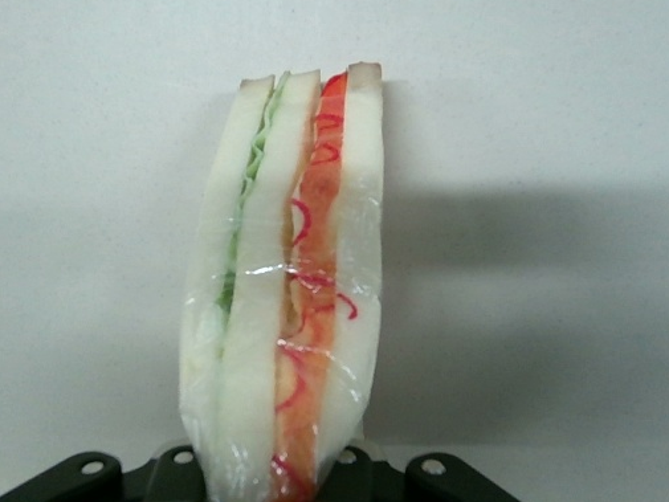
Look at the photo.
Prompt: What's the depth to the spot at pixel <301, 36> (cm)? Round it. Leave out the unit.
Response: 18

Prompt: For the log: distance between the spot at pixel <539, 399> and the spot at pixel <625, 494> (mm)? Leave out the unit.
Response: 61

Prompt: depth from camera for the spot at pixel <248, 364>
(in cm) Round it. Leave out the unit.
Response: 12

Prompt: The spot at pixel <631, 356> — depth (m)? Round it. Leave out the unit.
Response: 0.21

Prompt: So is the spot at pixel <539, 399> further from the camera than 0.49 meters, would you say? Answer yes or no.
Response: No

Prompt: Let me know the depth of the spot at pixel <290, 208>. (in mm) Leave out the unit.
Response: 140

